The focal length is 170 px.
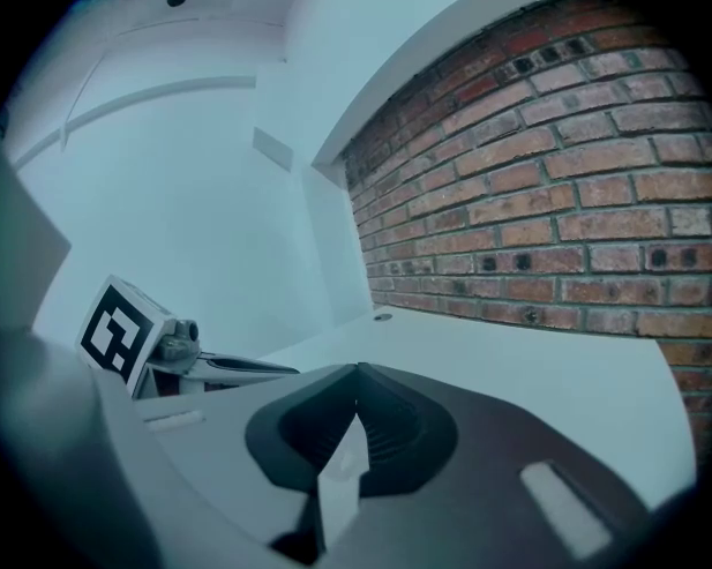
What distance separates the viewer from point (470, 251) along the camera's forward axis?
14.62 inches

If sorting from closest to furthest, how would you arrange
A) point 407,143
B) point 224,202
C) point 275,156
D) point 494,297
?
point 494,297 < point 407,143 < point 224,202 < point 275,156

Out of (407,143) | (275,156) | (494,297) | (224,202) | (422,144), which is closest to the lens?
(494,297)

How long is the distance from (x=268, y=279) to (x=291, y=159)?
540mm

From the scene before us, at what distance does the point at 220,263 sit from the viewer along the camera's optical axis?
59.5 cm

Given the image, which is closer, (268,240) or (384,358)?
(384,358)

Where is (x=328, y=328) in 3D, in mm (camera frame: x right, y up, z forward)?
(-123, -194, 756)

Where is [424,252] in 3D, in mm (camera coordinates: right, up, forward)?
(200, 95, 488)

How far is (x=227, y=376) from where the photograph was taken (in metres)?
0.105

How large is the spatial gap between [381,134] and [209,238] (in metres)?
0.746

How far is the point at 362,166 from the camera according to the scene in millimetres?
599

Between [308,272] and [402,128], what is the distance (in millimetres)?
647

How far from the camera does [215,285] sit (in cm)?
58.4

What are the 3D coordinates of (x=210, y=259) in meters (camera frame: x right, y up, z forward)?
(-0.574, 0.100, 0.573)

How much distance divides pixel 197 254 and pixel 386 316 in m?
0.761

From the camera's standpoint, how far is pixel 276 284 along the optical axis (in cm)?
70.1

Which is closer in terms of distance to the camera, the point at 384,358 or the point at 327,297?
the point at 384,358

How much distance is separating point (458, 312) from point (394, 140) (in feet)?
1.820

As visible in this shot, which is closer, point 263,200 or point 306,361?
point 306,361

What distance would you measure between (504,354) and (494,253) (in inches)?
8.51

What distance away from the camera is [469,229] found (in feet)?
1.178

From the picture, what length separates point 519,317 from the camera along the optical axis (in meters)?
0.298

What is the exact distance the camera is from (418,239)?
494 mm
